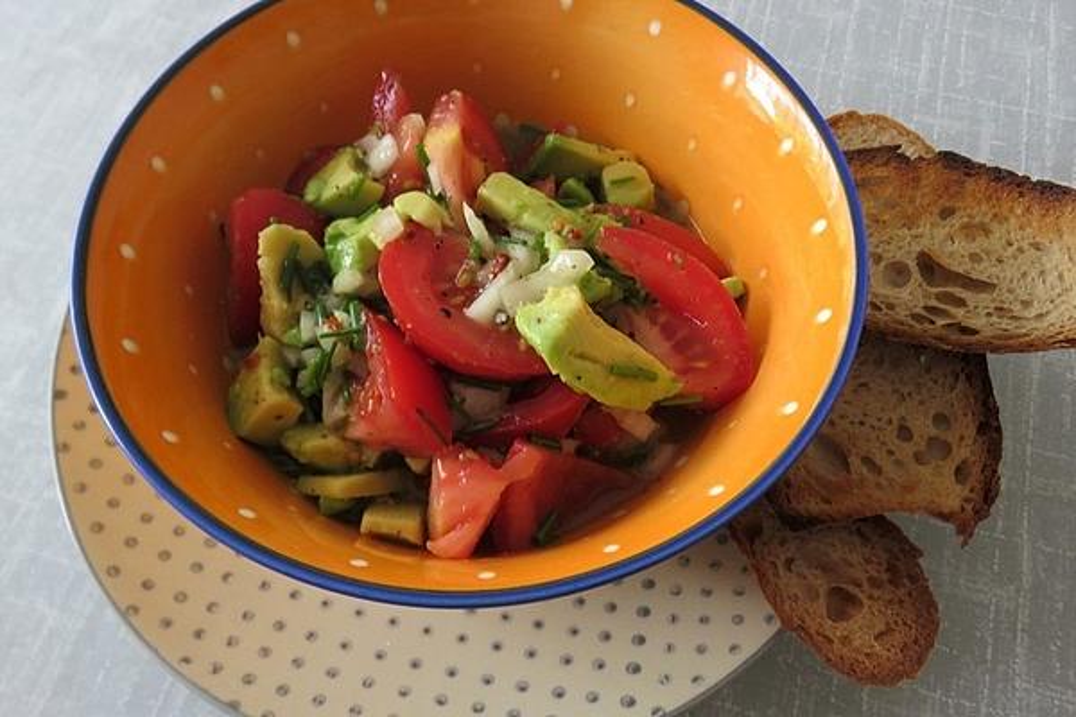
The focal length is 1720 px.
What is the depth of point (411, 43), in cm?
46.0
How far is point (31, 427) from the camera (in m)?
0.472
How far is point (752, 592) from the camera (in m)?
0.409
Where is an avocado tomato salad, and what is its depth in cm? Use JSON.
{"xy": [472, 327], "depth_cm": 40.5}
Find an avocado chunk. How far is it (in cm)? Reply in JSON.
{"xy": [592, 352], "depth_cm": 39.1}
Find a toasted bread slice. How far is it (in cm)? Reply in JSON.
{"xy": [902, 441], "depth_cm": 43.8}
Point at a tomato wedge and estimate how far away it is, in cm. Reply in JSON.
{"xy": [685, 316], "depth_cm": 41.7}
